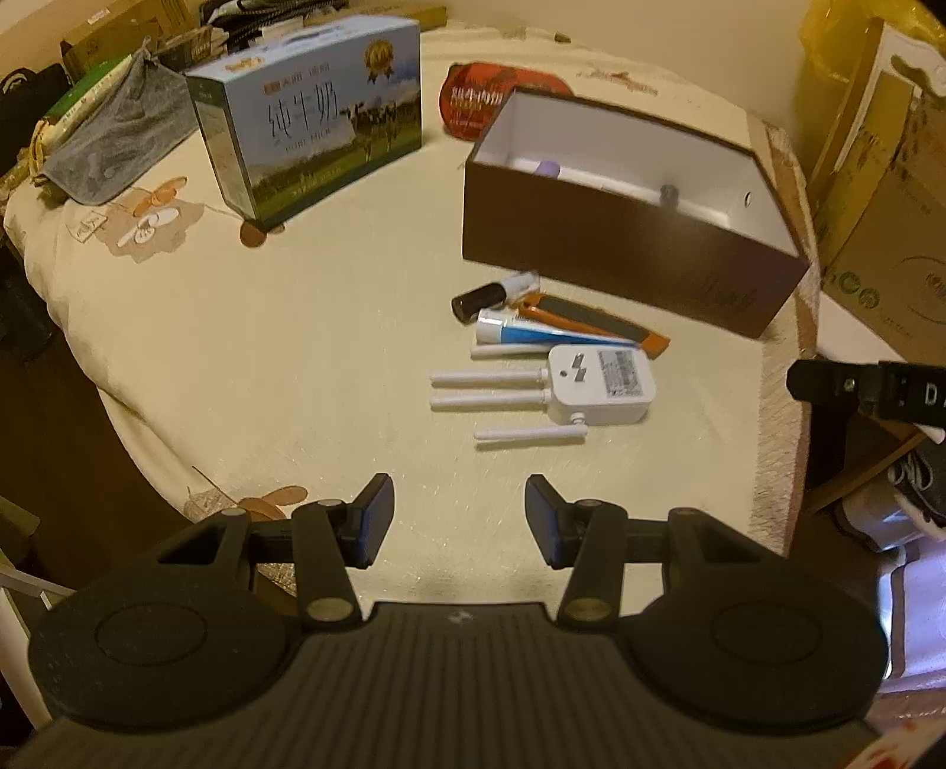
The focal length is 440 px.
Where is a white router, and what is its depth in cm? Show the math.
Location: (589, 383)
Edge pixels: (430, 402), (654, 384)
Apparent size = sqrt((654 - 430)^2 + (402 - 384)^2) = 225 px
True size: about 18.4 cm
Depth = focal length * true size / apparent size = 440 * 18.4 / 225 = 36.0 cm
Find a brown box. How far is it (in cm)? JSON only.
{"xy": [724, 260], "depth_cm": 35.0}
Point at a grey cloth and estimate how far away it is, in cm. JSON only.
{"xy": [146, 116], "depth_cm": 68.9}
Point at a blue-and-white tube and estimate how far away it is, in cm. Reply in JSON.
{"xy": [497, 326], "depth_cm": 37.5}
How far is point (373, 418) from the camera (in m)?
0.353
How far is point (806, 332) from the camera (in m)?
0.421
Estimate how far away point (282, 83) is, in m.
0.366
